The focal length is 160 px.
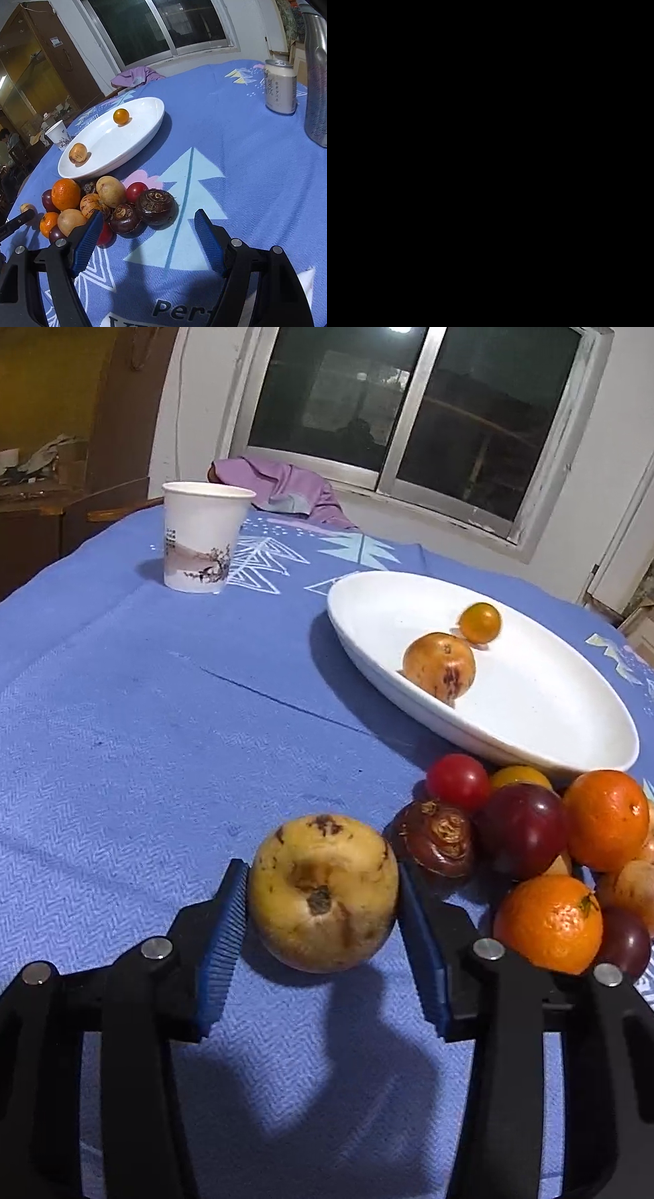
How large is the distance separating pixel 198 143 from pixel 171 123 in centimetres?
8.9

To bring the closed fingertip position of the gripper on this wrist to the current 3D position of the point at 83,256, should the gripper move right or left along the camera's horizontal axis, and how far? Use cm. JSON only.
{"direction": "left", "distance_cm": 3.4}

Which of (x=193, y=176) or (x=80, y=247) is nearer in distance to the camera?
(x=80, y=247)

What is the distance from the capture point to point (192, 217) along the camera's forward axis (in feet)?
0.49

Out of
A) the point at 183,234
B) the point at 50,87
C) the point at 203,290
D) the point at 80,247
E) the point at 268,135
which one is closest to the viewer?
the point at 80,247

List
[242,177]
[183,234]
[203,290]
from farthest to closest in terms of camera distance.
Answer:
[242,177] → [183,234] → [203,290]

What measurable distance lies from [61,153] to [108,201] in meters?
0.37

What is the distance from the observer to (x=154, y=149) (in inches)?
9.86

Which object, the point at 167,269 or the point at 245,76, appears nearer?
the point at 167,269

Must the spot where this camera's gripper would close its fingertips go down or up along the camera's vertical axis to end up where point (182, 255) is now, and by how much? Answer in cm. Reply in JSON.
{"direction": "down", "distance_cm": 4.1}

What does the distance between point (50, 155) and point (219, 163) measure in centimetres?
53.7

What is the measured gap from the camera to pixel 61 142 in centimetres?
40.7

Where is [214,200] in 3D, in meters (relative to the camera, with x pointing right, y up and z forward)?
(0.054, -0.038, 0.153)

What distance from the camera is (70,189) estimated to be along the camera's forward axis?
17.3 centimetres

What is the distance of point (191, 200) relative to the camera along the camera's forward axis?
0.16 metres

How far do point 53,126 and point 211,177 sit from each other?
507mm

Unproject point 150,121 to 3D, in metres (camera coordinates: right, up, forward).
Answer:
(-0.025, 0.085, 0.303)

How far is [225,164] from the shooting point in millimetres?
182

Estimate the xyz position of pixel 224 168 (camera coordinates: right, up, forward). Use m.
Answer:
(0.074, -0.006, 0.178)

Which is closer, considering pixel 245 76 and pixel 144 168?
pixel 144 168

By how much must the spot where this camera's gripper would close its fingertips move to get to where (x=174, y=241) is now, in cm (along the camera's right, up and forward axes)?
(2.2, -3.2, 1.0)

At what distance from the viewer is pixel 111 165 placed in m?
0.21

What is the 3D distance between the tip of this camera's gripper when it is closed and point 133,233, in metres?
0.04

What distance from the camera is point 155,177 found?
20.5cm

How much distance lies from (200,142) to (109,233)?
6.85 inches

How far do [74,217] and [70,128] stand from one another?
578mm

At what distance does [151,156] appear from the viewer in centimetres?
23.9
